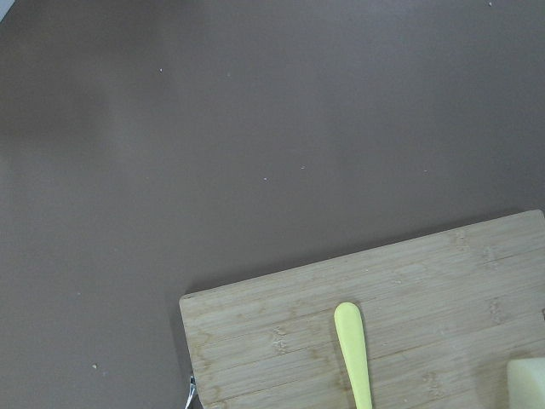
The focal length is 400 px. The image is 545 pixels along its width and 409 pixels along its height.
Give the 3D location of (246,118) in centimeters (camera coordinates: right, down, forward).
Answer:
(-2.4, -7.9, 35.8)

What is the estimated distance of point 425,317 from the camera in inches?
13.50

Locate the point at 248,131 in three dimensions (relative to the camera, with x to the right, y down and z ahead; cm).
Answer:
(-2.2, -6.8, 35.7)

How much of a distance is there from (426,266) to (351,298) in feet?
0.246

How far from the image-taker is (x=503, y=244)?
361 mm

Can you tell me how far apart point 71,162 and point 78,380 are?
0.180 meters

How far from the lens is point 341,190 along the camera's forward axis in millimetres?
358

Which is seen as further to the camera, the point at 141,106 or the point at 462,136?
the point at 462,136

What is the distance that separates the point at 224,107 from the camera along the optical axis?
357 millimetres

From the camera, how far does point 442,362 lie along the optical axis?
0.339 metres

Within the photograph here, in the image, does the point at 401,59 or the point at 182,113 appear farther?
the point at 401,59

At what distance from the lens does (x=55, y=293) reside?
324 mm

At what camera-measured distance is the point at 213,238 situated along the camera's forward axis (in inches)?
13.47

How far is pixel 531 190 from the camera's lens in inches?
14.85

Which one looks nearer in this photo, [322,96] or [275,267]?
[275,267]

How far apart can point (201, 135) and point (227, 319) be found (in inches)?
6.27

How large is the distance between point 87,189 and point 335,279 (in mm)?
224

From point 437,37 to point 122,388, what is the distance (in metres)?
0.427

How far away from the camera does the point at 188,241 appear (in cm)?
34.0

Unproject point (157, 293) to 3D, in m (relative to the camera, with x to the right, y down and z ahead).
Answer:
(-0.096, 0.073, 0.332)

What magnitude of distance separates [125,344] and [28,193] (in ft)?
0.492
